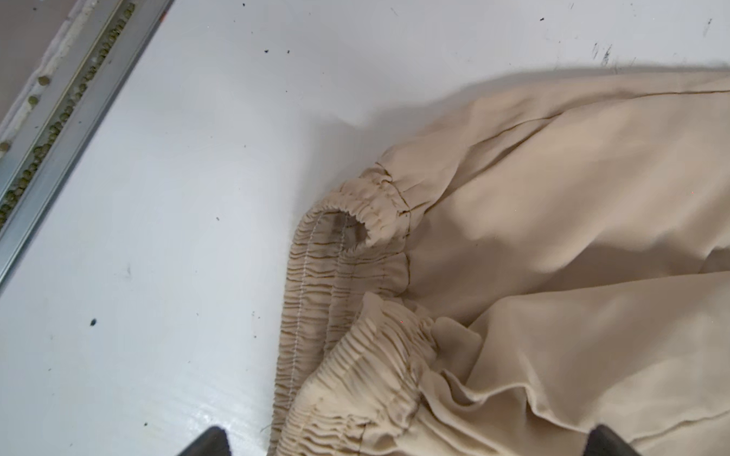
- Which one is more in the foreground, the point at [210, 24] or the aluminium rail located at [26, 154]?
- the point at [210, 24]
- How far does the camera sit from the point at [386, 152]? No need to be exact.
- approximately 219 mm
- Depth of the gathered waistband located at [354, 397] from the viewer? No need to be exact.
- approximately 148 mm
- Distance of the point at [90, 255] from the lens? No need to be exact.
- approximately 207 mm
